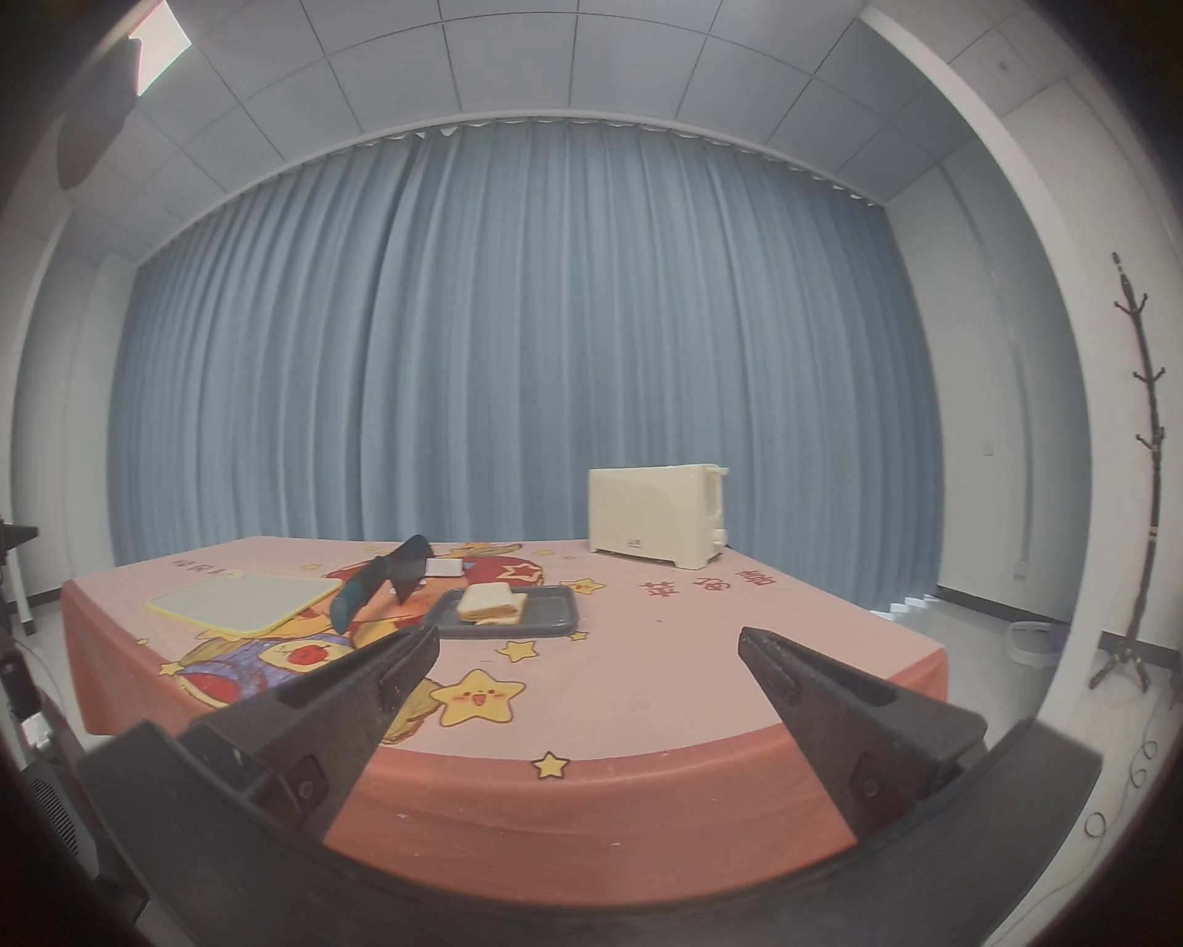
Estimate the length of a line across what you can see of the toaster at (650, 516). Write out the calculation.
True size: about 23.7 cm
Edges: (588, 516), (723, 516)
Apparent size = 723 - 588 = 135 px
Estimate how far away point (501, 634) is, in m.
0.28
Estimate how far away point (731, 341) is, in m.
1.22
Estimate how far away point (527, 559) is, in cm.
55.2
